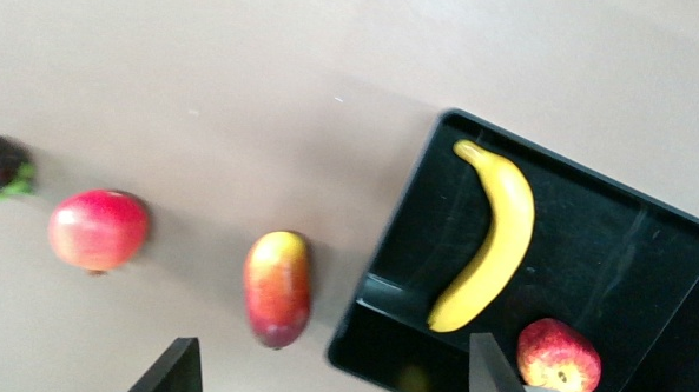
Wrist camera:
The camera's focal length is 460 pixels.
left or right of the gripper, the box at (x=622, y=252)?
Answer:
Right.
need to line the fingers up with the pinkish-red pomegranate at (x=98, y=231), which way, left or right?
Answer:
Left.
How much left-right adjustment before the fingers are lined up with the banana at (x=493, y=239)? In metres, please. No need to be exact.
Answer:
0.13m right.
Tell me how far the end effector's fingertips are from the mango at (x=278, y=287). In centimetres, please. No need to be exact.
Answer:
About 28cm.
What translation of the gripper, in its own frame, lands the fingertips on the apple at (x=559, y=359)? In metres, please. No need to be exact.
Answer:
0.19m right, then 0.14m down, then 0.26m forward.
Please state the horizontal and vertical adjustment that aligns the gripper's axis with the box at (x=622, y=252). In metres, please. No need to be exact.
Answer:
0.26m right, then 0.04m down.
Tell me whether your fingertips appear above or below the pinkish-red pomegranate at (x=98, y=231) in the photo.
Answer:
Below.
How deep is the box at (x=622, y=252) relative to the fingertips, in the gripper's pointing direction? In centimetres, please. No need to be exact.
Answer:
About 27cm.
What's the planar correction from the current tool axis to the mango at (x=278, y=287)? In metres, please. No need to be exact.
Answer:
0.07m left, then 0.07m down.
